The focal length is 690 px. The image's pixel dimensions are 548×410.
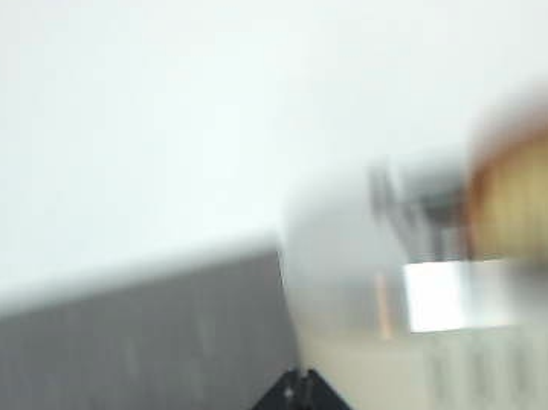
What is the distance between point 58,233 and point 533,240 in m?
0.586

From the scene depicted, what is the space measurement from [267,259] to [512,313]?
0.528 metres

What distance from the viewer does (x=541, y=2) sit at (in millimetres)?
715

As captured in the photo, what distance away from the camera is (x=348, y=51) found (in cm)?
72.0

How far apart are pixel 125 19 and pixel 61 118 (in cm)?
11.5

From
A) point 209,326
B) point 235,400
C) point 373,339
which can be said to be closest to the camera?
point 373,339

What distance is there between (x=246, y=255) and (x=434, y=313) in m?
0.540

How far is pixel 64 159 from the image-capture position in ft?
2.329

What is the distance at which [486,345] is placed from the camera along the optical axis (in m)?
0.215

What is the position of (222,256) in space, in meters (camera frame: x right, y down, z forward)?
(-0.056, 0.057, 0.752)

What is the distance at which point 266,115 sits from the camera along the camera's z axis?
72.7 centimetres

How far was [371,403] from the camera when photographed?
22.9cm

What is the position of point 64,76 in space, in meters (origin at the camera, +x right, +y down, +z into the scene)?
(-0.201, -0.123, 0.689)

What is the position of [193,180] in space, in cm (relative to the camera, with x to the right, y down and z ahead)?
(-8.5, -2.5, 73.7)

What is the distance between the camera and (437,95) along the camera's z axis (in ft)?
2.437

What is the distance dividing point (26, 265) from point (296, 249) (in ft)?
1.749

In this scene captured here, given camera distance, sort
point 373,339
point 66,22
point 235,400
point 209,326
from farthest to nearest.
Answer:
point 66,22, point 209,326, point 235,400, point 373,339

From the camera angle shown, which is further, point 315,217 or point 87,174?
point 87,174

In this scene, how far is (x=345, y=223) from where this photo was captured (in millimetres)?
292

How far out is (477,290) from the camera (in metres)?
0.221

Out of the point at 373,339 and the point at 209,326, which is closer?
the point at 373,339

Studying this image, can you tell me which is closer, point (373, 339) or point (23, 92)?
point (373, 339)

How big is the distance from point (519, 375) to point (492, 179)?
0.067 metres
